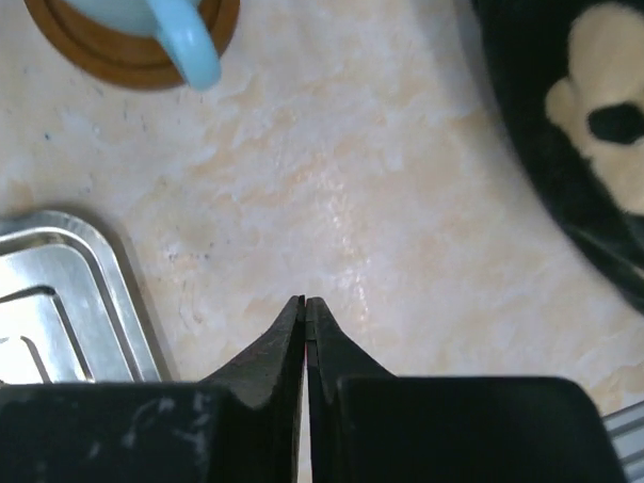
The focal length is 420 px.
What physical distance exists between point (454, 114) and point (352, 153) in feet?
0.241

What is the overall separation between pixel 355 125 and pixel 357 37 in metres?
0.052

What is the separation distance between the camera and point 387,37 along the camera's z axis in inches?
10.17

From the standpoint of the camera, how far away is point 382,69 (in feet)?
0.854

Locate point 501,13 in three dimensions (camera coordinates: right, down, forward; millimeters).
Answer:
(88, -112, 206)

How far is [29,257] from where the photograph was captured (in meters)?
0.232

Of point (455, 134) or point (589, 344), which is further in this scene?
point (589, 344)

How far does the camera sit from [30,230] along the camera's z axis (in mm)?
224

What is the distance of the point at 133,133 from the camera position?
0.777 ft

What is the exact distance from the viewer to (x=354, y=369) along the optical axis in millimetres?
83

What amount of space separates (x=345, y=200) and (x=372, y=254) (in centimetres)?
4.0

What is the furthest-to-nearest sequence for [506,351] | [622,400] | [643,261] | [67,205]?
[622,400]
[506,351]
[643,261]
[67,205]

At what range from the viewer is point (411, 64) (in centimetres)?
26.3

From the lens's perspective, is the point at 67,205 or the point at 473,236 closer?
the point at 67,205

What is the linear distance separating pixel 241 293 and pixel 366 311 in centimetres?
8.4

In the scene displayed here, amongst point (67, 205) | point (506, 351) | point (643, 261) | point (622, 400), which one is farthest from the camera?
point (622, 400)

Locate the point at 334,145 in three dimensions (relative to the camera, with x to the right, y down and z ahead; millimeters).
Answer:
(8, -60, 261)

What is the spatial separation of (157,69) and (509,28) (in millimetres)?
184

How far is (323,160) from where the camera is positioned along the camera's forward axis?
261 mm

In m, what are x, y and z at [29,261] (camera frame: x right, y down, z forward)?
(-0.166, 0.011, 0.232)

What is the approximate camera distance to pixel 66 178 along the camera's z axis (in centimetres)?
23.3

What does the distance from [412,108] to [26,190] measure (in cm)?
23.3

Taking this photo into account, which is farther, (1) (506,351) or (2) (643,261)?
(1) (506,351)
